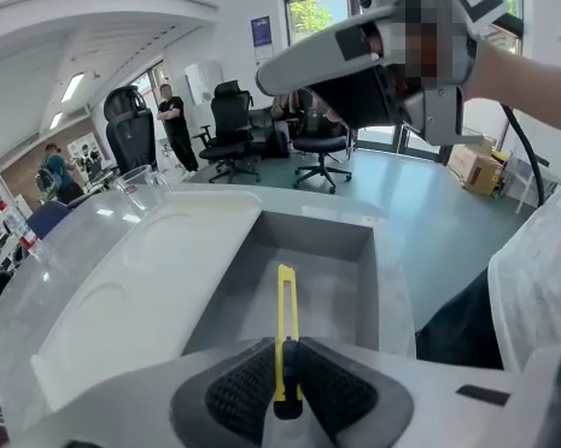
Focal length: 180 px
lens-to-spot at [284, 180] distance: 7.0 ft
less depth (the spot at [337, 289] vs the spot at [225, 178]): the spot at [337, 289]
measured depth of the spot at [291, 413]: 0.2 ft
real distance the spot at [303, 165] to the spot at [284, 180]: 1.6 ft
the spot at [381, 135] distance from lens: 8.8 ft
